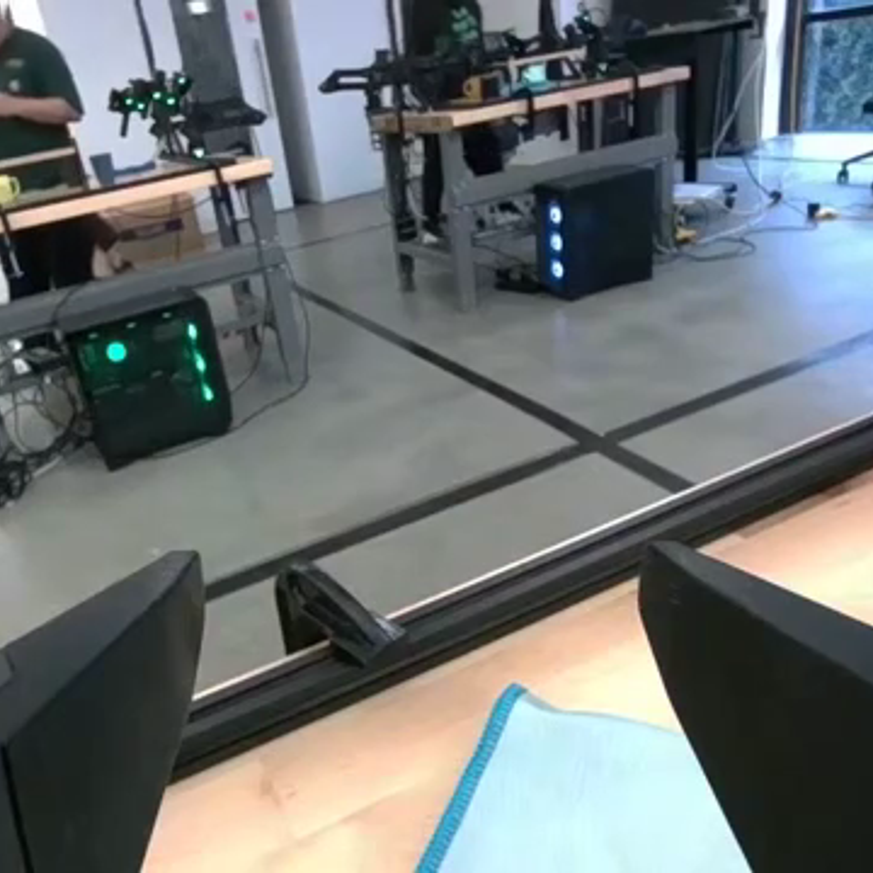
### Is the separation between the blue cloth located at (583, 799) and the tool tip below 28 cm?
yes

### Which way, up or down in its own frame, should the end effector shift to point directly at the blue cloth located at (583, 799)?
down

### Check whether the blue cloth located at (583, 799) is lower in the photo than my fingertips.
yes

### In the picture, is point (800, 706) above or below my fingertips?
below

